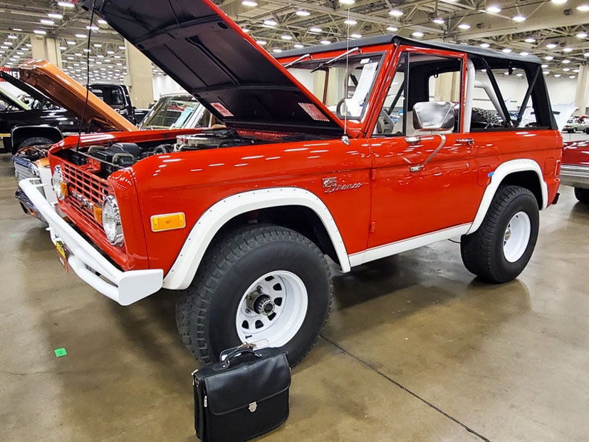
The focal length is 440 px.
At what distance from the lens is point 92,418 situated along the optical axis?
6.86ft

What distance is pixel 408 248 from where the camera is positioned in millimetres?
2909

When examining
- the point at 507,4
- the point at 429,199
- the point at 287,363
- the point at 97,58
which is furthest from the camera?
the point at 97,58

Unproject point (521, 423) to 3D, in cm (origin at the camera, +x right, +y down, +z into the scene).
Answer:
(108, 96, 210)

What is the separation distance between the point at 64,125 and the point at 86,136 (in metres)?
7.84

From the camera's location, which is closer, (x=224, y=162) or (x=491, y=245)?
(x=224, y=162)

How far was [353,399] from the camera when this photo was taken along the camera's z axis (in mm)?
2255

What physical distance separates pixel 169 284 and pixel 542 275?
349 cm

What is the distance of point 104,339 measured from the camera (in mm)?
2819

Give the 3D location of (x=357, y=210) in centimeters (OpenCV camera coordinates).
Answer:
(36, -6, 251)

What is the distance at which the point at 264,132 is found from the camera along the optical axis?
3239mm

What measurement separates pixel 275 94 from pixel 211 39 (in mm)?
488

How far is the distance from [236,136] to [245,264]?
57.4 inches

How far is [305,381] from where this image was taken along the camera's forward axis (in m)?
2.40

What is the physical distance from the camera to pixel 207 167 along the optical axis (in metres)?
1.97

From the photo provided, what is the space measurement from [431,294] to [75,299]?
2.84m

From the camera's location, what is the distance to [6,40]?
75.5 feet

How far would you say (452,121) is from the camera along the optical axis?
106 inches

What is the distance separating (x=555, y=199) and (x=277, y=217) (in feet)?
9.60

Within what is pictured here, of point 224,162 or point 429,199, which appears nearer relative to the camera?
point 224,162

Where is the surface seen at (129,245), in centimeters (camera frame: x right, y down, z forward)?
(-72, 11, 188)

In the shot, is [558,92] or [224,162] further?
[558,92]

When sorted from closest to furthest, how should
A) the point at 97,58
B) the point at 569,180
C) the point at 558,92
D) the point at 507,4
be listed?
the point at 569,180 < the point at 507,4 < the point at 97,58 < the point at 558,92
